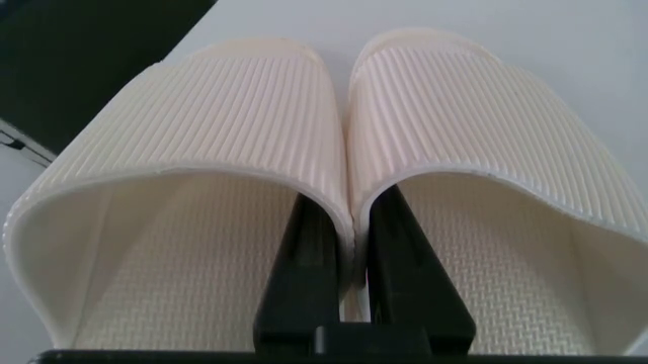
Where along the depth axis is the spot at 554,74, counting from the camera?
0.252 m

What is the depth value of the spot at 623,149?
0.217 m

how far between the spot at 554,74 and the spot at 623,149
0.074 m

